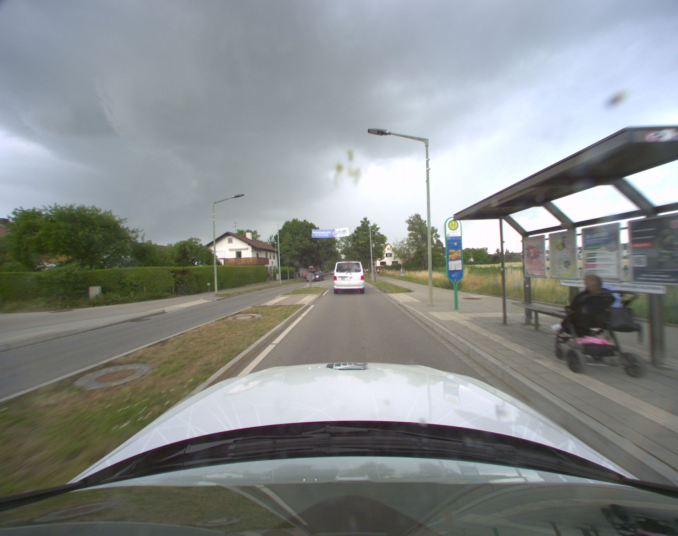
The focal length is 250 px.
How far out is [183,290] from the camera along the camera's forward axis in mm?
17238

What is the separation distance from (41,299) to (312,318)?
1799 centimetres

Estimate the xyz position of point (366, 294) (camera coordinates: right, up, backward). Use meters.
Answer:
(1.29, -1.62, -14.72)

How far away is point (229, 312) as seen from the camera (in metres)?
10.1

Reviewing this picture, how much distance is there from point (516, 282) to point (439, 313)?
731 cm

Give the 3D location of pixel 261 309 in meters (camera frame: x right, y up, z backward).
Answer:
(-3.16, -1.62, -9.73)

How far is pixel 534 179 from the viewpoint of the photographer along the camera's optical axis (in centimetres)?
331

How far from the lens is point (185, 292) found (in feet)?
57.4

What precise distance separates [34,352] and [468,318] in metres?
10.2

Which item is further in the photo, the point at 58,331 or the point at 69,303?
the point at 69,303

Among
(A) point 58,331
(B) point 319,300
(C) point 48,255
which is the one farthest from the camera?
(C) point 48,255

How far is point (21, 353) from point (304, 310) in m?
6.84

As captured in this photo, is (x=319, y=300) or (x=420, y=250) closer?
(x=319, y=300)

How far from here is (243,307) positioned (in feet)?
37.9

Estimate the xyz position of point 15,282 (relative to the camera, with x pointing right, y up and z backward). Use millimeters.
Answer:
(-18688, -883, -14425)

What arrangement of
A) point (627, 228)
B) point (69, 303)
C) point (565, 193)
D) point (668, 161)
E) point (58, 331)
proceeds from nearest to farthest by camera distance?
point (668, 161), point (627, 228), point (565, 193), point (58, 331), point (69, 303)

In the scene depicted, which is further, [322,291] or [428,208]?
[322,291]

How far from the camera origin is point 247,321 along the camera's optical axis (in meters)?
7.56

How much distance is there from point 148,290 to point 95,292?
2528 mm

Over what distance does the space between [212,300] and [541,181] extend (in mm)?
15925

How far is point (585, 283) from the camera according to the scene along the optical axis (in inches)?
147

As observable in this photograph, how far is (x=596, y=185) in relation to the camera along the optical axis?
350 centimetres

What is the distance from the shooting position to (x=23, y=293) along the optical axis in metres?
14.5
